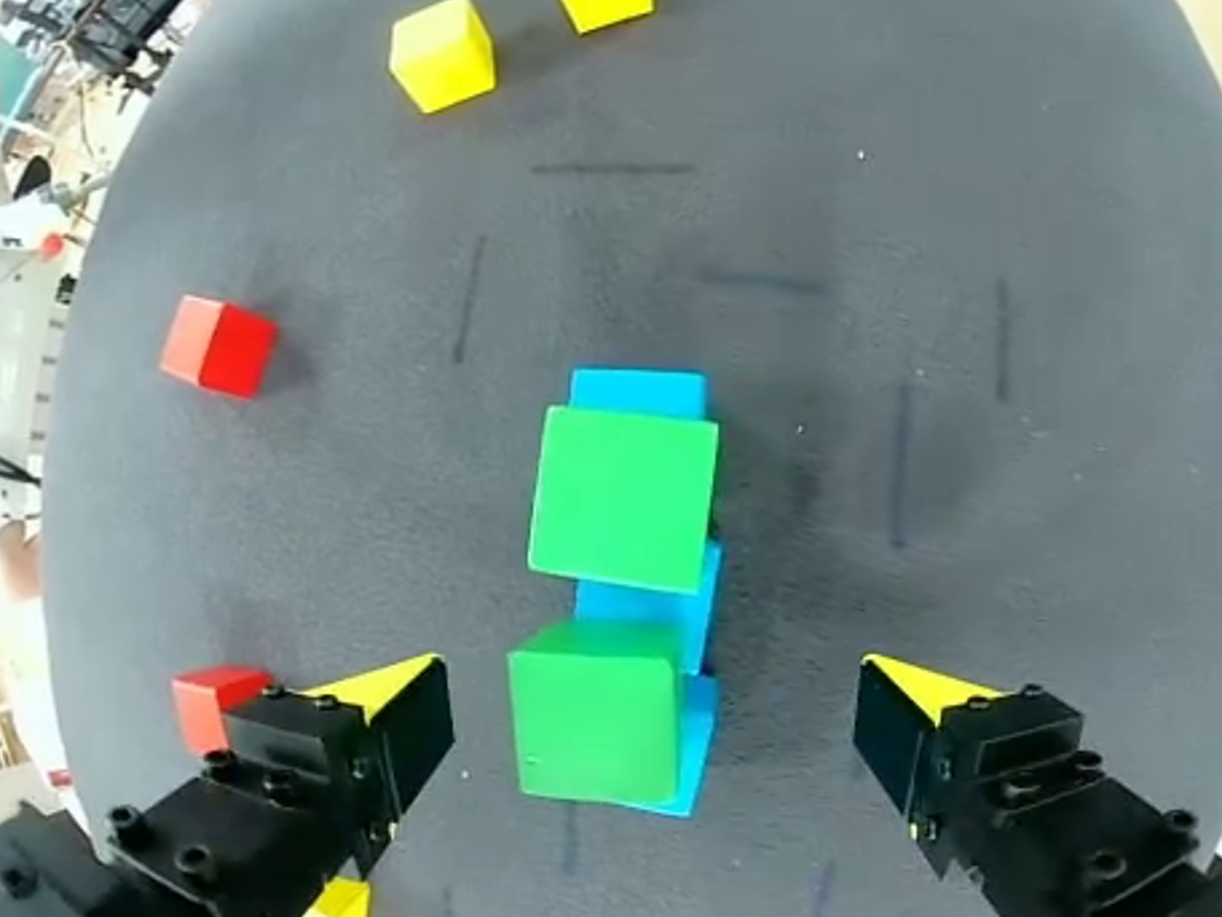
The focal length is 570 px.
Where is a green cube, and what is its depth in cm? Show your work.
Location: (623, 478)
Endpoints: (536, 487), (708, 509)
Span in the image = √((708 - 536)² + (509 - 487)²) = 173 px
True span ≈ 2.9 cm
Distance = focal length · true span / span in the image = 570 · 2.9 / 173 = 9.6 cm
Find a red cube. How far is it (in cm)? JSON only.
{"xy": [218, 344], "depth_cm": 14.3}
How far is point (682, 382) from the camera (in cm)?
12.4
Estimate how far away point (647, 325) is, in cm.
15.5
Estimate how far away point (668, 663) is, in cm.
9.1
